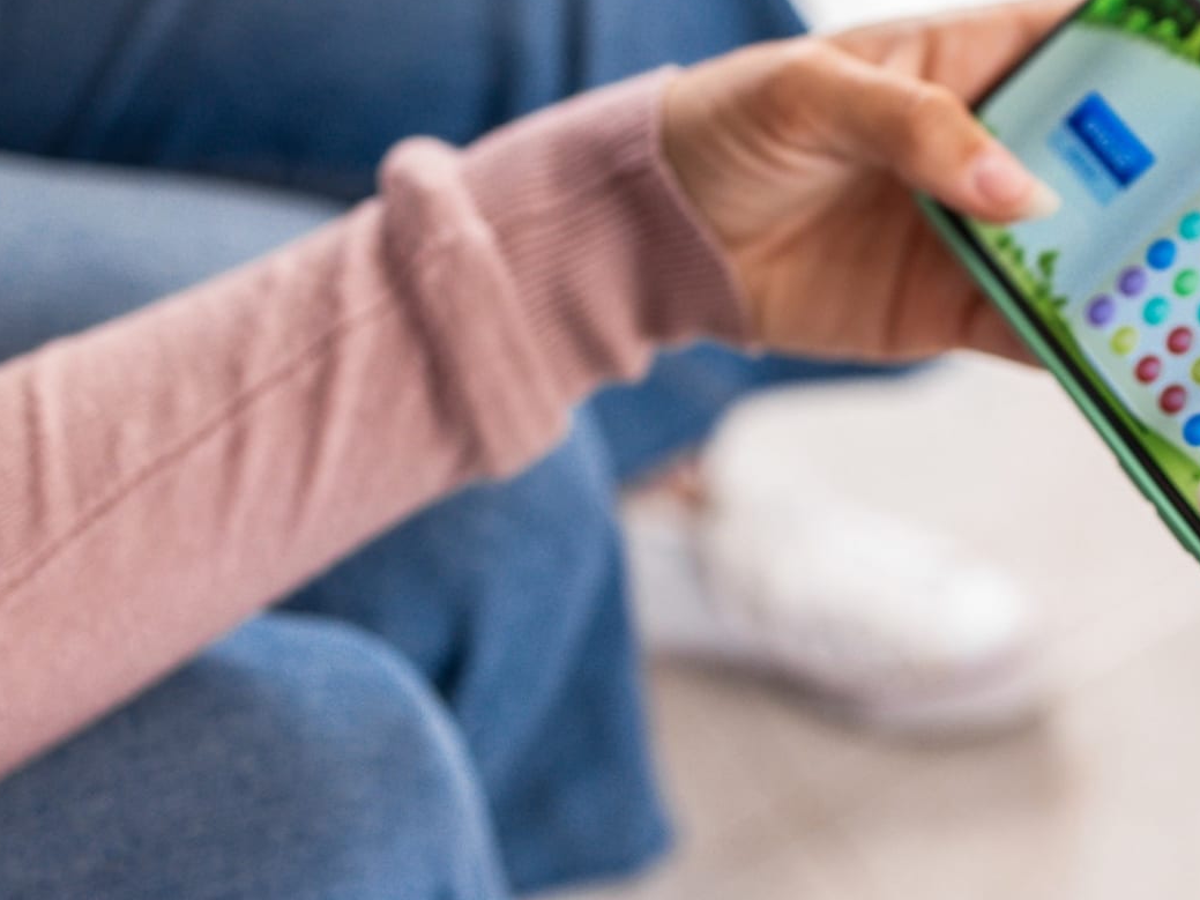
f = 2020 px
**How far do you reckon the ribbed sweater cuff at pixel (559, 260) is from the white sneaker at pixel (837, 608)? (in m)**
Looks like 0.328 m.

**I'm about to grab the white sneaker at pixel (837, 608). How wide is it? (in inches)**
Something like 3.1 in.

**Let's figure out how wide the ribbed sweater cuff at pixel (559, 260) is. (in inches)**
The ribbed sweater cuff at pixel (559, 260): about 3.9 in.

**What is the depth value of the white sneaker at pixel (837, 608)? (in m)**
Estimated at 0.823 m.

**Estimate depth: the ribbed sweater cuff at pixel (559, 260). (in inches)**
About 20.8 in from the camera.

